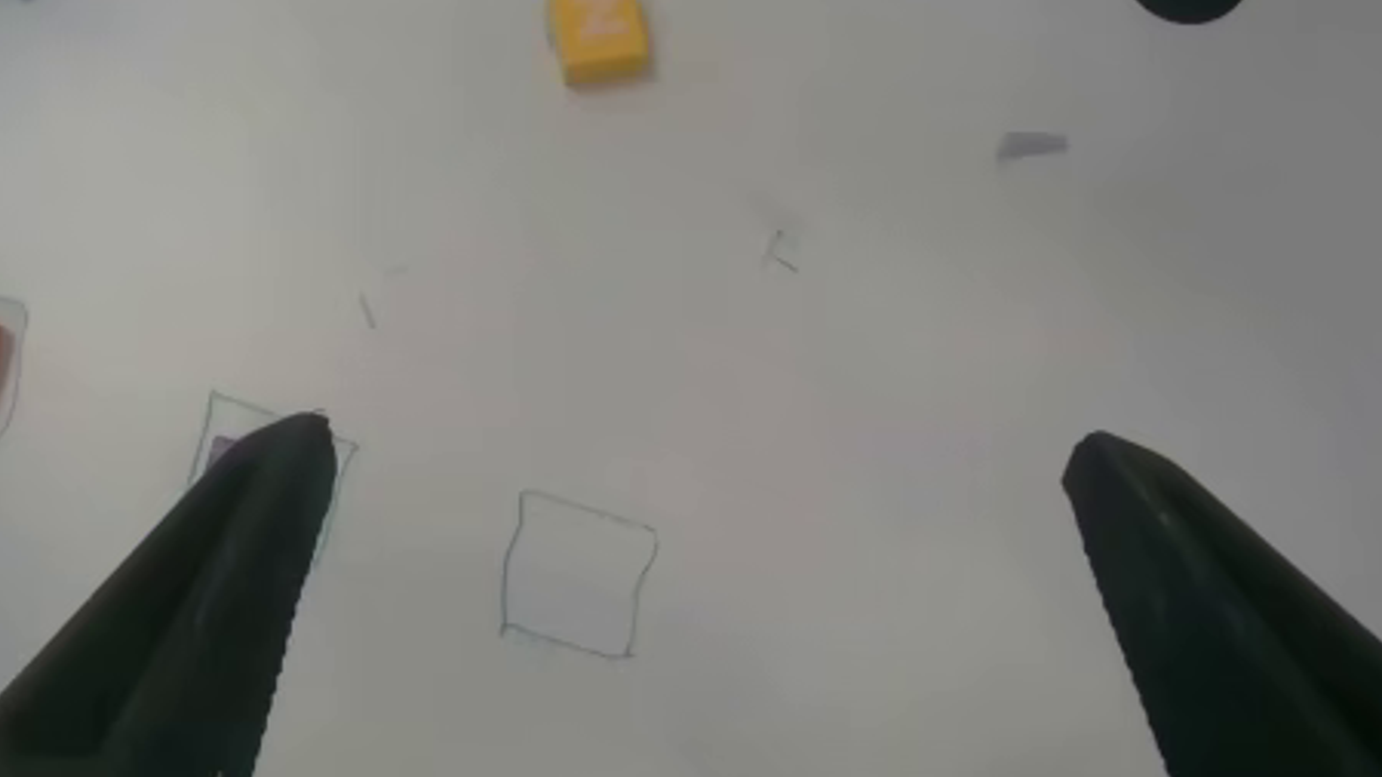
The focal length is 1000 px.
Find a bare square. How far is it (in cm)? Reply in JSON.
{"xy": [578, 575], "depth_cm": 34.8}
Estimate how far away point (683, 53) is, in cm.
36.1
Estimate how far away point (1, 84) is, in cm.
33.5
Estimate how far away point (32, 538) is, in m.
0.33
